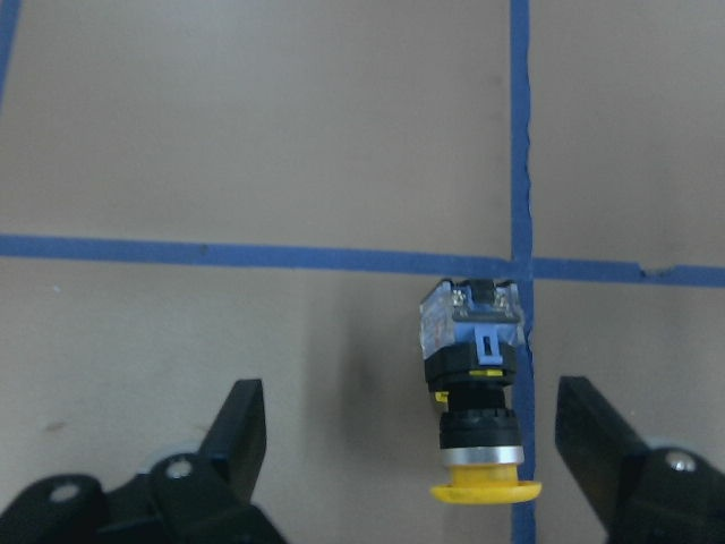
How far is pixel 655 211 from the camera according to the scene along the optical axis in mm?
214

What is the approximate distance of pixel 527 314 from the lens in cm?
20.4

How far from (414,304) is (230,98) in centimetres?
10.9

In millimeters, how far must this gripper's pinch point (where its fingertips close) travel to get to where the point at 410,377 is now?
38

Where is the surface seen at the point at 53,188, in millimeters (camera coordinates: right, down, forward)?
(-122, -31, 202)

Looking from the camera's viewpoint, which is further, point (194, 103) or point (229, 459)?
point (194, 103)

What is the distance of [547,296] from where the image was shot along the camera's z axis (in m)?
0.20

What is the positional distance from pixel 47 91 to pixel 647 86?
0.801 feet

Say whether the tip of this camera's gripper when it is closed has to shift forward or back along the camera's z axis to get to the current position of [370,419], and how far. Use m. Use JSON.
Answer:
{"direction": "forward", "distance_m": 0.035}

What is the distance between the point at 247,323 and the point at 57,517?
110 mm

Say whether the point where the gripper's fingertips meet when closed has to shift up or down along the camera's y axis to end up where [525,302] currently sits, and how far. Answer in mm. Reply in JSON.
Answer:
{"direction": "up", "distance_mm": 26}

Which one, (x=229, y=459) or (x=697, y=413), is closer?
(x=229, y=459)

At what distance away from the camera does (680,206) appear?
215 millimetres

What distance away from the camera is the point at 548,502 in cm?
19.2

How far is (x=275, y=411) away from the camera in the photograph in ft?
0.63

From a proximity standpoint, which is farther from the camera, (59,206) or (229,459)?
(59,206)

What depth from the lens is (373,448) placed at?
19.2 centimetres

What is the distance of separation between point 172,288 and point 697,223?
0.684 ft

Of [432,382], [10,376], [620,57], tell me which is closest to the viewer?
[432,382]

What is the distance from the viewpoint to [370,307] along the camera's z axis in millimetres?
201

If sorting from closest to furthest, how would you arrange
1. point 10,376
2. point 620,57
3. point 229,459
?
point 229,459 → point 10,376 → point 620,57

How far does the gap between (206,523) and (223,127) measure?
16.3 cm

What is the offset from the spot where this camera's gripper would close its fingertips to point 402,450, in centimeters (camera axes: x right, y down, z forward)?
(0.0, 2.7, 3.3)

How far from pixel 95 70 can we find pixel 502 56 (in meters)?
0.17

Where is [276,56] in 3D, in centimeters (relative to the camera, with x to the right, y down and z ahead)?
(-3.8, -8.7, 21.5)

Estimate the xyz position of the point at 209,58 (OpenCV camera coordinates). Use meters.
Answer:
(-0.066, -0.085, 0.213)

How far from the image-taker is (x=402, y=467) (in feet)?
0.63
